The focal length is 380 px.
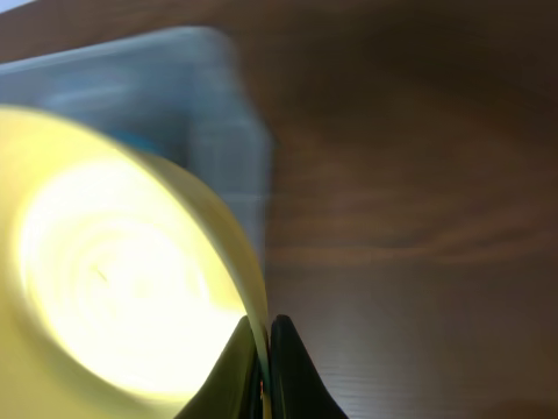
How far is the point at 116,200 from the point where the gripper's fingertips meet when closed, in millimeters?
69

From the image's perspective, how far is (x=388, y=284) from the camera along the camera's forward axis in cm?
31.5

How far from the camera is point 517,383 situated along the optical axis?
282 mm

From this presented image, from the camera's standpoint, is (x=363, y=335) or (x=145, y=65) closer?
(x=363, y=335)

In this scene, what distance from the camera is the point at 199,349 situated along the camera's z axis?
0.410 ft

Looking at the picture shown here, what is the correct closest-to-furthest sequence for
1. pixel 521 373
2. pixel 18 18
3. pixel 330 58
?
pixel 521 373
pixel 330 58
pixel 18 18

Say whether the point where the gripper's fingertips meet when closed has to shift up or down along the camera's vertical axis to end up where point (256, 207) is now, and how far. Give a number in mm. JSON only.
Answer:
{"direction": "up", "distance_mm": 36}

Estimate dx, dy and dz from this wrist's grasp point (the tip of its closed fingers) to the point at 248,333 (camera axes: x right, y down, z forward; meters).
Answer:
(-0.002, -0.007, -0.010)

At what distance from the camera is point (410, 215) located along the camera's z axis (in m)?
0.32

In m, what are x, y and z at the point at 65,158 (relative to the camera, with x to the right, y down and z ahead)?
(-0.068, -0.016, 0.116)

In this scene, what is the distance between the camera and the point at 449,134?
1.027ft

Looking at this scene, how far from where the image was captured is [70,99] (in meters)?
0.44

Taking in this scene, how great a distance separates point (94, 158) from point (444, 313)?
0.917 ft

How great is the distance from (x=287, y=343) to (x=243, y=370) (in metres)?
0.01

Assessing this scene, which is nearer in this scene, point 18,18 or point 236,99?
point 236,99

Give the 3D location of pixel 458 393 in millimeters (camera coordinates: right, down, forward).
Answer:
(136, 140, 292)

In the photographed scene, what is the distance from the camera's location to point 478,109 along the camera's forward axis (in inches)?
12.15

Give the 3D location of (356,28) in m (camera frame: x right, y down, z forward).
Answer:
(0.070, -0.165, 0.346)

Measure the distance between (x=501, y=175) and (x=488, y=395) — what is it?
166mm

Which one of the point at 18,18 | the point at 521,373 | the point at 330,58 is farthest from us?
the point at 18,18

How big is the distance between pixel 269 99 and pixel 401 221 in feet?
0.55

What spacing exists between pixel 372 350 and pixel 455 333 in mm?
65

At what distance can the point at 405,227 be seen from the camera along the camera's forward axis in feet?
1.03

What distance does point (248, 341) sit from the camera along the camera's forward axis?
8.1cm

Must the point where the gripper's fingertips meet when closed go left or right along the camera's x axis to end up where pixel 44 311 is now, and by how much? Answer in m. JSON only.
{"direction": "left", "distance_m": 0.079}

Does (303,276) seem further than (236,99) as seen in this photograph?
No

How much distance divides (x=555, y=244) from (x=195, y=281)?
28.0 centimetres
